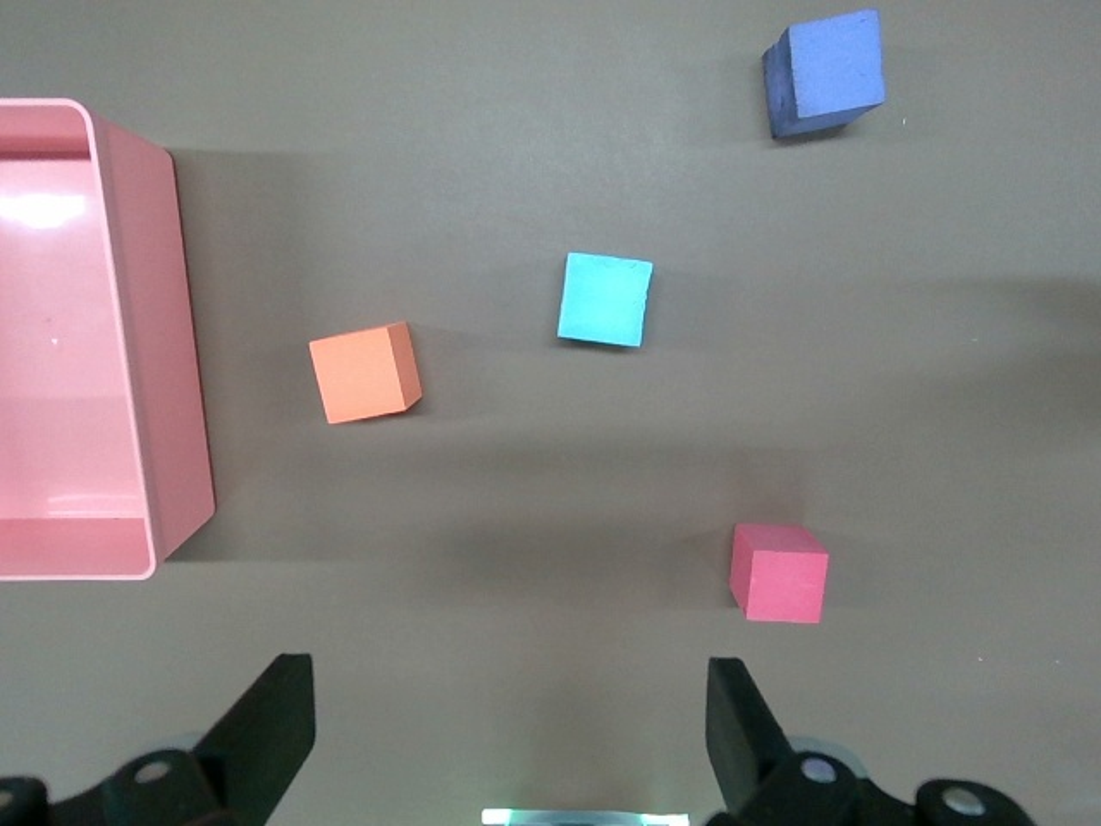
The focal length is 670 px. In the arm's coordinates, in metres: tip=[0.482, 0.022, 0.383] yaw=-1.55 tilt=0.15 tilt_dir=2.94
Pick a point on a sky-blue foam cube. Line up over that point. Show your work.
Sky-blue foam cube: pixel (606, 288)
Going straight down, the gripper lands at: (558, 386)
Gap right in the image ≈ 0.038 m
Gap up in the image ≈ 0.080 m
Image right, in the arm's axes = (cos(yaw), sin(yaw)) = (cos(-1.55), sin(-1.55)) = (0.021, -1.000)
Image up, in the arm's axes = (-sin(yaw), cos(yaw)) = (1.000, 0.021)
Move = gap right * image right + gap up * image up = 0.038 * (0.021, -1.000) + 0.080 * (1.000, 0.021) = (0.081, -0.036) m
Goal = tip + move = (0.482, 0.022) + (0.081, -0.036) = (0.563, -0.014) m
Length of the move = sqrt(0.081^2 + (-0.036)^2) = 0.089 m
Lined up already (within 0.02 m)? 0.089 >= 0.02, so no
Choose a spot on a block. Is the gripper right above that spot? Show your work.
Block: pixel (823, 69)
Going straight down, the gripper lands at: (558, 386)
Gap right in the image ≈ 0.183 m
Gap up in the image ≈ 0.219 m
Image right, in the arm's axes = (cos(yaw), sin(yaw)) = (cos(-1.55), sin(-1.55)) = (0.021, -1.000)
Image up, in the arm's axes = (-sin(yaw), cos(yaw)) = (1.000, 0.021)
Move = gap right * image right + gap up * image up = 0.183 * (0.021, -1.000) + 0.219 * (1.000, 0.021) = (0.223, -0.178) m
Goal = tip + move = (0.482, 0.022) + (0.223, -0.178) = (0.705, -0.156) m
Length of the move = sqrt(0.223^2 + (-0.178)^2) = 0.285 m
Lined up (within 0.02 m)? 0.285 >= 0.02, so no
